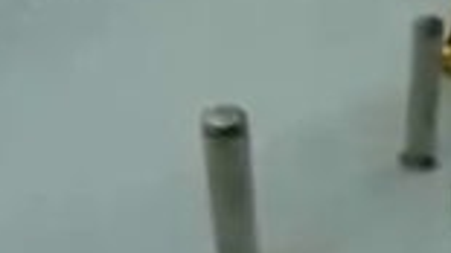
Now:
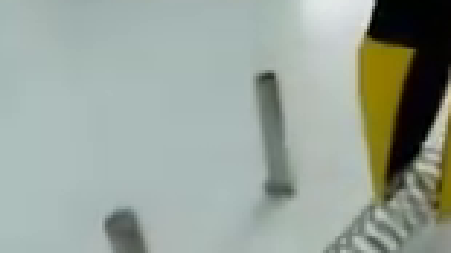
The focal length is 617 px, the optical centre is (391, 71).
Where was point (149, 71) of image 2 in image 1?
out of view
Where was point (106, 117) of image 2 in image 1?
[376, 12]
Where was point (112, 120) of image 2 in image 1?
[381, 14]
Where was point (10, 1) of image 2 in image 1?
out of view
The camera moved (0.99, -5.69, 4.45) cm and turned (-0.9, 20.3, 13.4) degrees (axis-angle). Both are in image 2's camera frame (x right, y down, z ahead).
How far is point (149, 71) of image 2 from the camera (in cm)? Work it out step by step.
In image 1: out of view, so can't triangulate
Depth by eye ≈ 42.8 cm
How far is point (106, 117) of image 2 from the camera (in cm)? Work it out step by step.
In image 1: (376, 12)
Lens distortion: too large to triangulate
Depth by eye ≈ 36.1 cm
